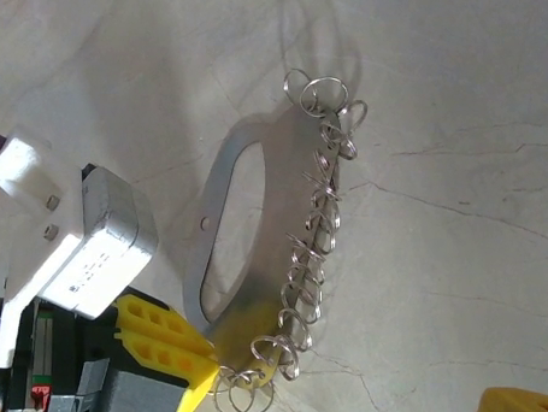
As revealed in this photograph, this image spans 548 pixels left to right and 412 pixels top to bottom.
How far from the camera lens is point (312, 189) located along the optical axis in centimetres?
23.9

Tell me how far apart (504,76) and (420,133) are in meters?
0.037

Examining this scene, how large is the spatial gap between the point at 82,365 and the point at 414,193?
6.11 inches

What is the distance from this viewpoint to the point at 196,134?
0.295m

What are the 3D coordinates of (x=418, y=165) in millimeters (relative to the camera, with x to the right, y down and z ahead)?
(62, -17, 212)

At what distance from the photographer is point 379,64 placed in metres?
0.231

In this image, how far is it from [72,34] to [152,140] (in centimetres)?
16.5

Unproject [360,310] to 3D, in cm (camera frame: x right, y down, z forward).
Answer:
(3.9, 4.7, 21.5)

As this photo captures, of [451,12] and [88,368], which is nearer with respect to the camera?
[88,368]

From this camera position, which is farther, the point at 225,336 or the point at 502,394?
the point at 225,336

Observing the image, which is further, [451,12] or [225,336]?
[225,336]

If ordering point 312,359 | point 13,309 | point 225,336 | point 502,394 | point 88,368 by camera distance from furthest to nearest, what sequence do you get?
1. point 225,336
2. point 312,359
3. point 88,368
4. point 13,309
5. point 502,394

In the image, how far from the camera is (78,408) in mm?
185

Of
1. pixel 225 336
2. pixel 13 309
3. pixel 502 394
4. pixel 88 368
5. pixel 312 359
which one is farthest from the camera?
pixel 225 336

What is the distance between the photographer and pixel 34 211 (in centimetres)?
16.7

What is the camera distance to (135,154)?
0.328m

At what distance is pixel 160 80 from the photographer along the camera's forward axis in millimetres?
325

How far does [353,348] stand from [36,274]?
0.452 ft

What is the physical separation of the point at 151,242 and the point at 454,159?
128 mm

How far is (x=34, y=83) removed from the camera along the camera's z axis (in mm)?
438

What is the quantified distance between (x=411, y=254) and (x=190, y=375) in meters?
0.111

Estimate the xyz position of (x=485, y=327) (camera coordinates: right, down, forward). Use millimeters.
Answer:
(81, 46, 185)

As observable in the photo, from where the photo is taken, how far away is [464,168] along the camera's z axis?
20.1cm
